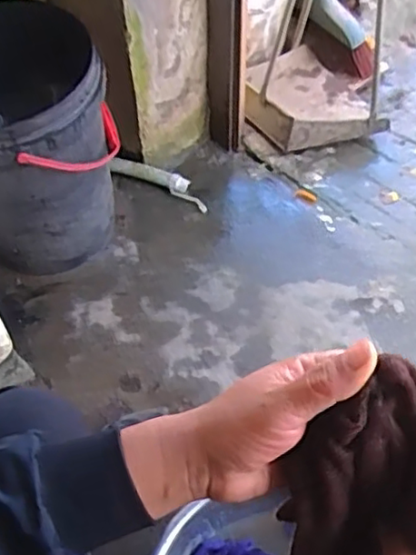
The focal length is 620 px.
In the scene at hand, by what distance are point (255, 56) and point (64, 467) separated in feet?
4.832

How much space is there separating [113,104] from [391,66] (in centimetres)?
85.5

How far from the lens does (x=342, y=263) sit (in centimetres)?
129.1

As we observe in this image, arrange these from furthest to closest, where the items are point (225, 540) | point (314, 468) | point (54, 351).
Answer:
point (54, 351) → point (225, 540) → point (314, 468)

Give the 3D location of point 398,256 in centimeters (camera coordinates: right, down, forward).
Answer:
(38.7, -3.8, 131.6)

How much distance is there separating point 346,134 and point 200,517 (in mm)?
991

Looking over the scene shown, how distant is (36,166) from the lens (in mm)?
993

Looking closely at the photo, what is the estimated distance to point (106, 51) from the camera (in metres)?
1.247

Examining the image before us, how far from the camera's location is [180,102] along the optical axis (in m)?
1.371

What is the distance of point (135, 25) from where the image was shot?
1.161m

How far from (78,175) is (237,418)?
2.585 feet

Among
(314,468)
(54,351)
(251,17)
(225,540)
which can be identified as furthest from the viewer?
(251,17)

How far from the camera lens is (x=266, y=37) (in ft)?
5.349

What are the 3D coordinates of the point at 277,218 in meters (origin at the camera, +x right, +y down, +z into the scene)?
(0.147, -0.121, 1.374)

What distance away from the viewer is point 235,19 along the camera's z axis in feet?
4.193

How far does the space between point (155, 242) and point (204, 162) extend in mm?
309

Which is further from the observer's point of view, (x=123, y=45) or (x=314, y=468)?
(x=123, y=45)

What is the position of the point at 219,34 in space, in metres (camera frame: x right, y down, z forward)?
(0.019, -0.471, 1.311)

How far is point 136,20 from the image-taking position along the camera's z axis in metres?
1.150

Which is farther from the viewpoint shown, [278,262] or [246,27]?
[246,27]

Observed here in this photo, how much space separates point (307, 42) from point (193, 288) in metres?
0.796

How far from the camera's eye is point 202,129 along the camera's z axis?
1485 mm

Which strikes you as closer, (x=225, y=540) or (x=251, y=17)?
(x=225, y=540)
